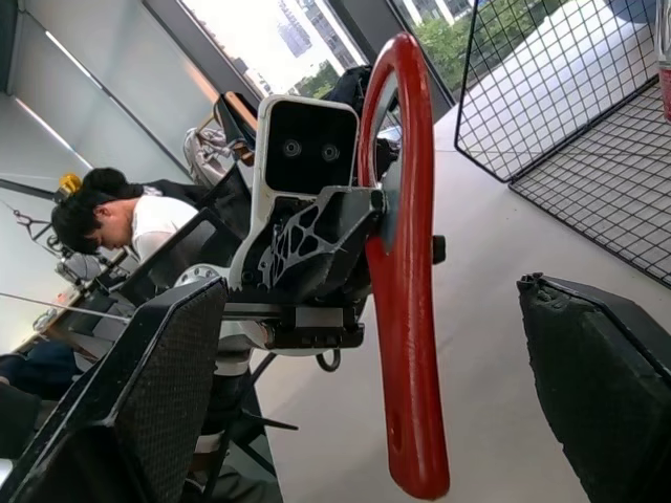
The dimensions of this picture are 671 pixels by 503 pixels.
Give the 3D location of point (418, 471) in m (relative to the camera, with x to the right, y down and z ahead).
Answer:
(0.015, 0.038, 0.071)

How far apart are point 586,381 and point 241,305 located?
11.6 cm

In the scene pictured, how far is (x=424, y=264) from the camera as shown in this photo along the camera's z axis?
81 mm

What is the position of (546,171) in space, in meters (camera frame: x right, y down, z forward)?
(0.182, -0.068, 0.351)

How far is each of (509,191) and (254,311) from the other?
312 mm

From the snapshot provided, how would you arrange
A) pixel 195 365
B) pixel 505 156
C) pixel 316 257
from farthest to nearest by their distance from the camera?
1. pixel 505 156
2. pixel 316 257
3. pixel 195 365

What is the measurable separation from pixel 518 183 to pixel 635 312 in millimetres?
326

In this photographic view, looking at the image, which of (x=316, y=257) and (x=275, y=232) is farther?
(x=275, y=232)

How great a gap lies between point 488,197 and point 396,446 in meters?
0.37

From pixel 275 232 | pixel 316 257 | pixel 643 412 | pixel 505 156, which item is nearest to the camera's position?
pixel 643 412

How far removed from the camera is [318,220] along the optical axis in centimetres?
11.5

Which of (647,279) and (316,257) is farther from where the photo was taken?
(647,279)

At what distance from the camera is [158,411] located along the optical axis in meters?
0.07

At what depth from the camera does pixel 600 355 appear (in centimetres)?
6.9

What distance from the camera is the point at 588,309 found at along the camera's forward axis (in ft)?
0.24

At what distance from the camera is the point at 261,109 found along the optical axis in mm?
195

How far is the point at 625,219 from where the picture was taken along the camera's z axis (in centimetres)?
26.3

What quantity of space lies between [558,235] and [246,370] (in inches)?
9.86

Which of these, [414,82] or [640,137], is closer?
[414,82]

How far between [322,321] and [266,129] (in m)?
0.09

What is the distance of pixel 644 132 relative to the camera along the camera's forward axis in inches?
11.99

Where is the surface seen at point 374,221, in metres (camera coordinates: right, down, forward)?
(0.010, -0.007, 0.095)

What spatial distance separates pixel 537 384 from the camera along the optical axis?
91mm
